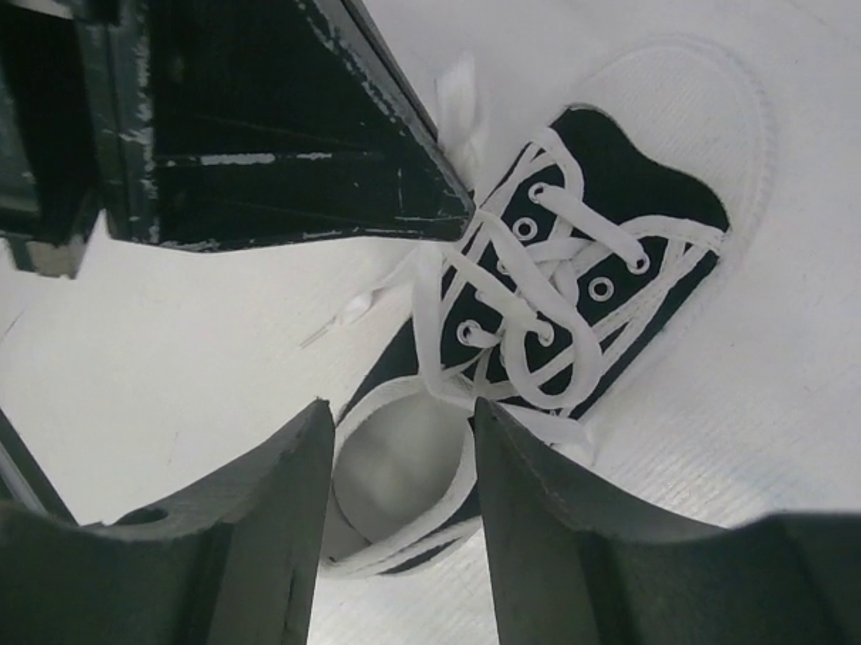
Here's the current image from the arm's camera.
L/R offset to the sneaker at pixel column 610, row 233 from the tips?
Just about 3 inches to the right.
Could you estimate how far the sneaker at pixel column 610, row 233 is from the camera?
Roughly 8 inches.
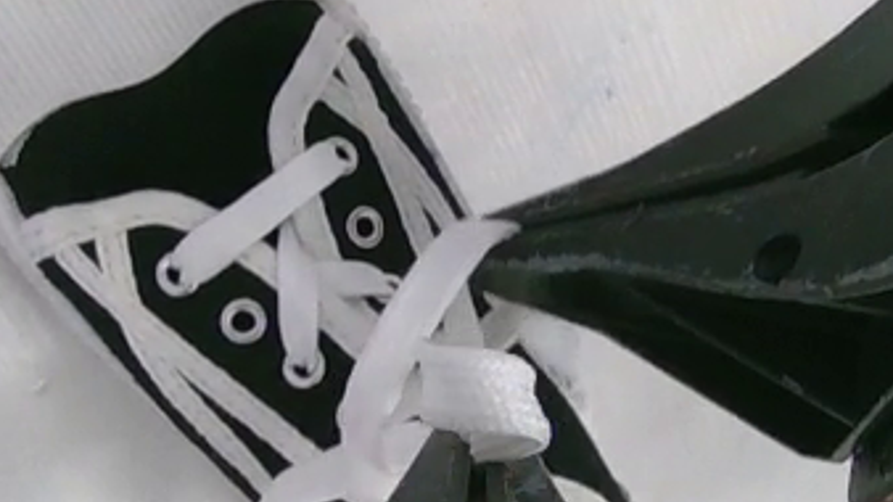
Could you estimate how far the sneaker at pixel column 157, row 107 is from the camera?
Roughly 8 inches.
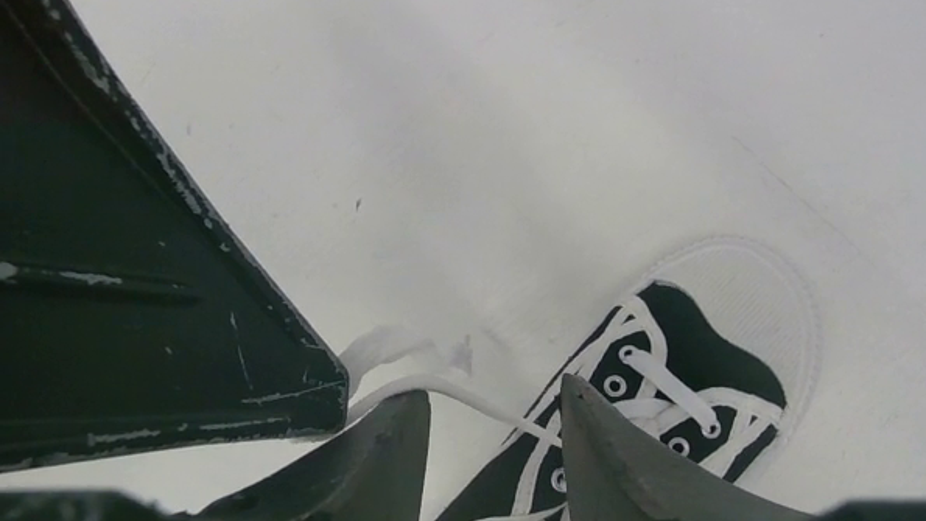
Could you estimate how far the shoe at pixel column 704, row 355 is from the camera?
Roughly 10 inches.
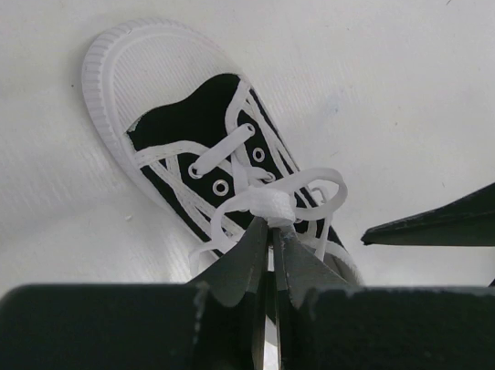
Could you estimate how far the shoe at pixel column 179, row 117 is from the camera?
Roughly 8 inches.
